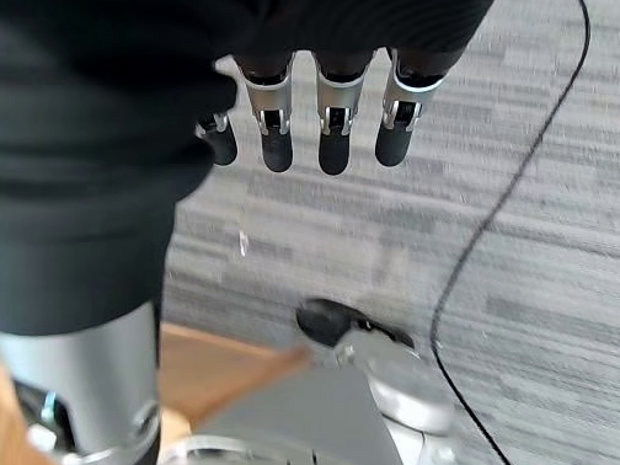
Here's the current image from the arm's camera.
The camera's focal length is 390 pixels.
Query: Tell me if the spot at (303, 341) is nearer to the camera than 130cm. Return a boolean.
Result: true
Query: Tell me if the spot at (235, 276) is nearer to the camera than 40cm. Return a boolean.
Result: false
Query: Tell me if the spot at (522, 206) is nearer to the camera than 100cm. Return a boolean.
Result: true
Query: Tell me if the spot at (223, 54) is nearer to the camera than 10cm. Return a boolean.
Result: true
Query: Tell me if the spot at (524, 378) is nearer to the camera than 20cm. Return a boolean.
Result: false
Query: Tell me if the spot at (239, 31) is nearer to the camera than 20cm. Return a boolean.
Result: true
Query: how far apart the spot at (524, 378) and the spot at (522, 206)
Result: The distance is about 24.9cm.
Query: what depth is the spot at (284, 273) at
Result: Roughly 63.4cm.
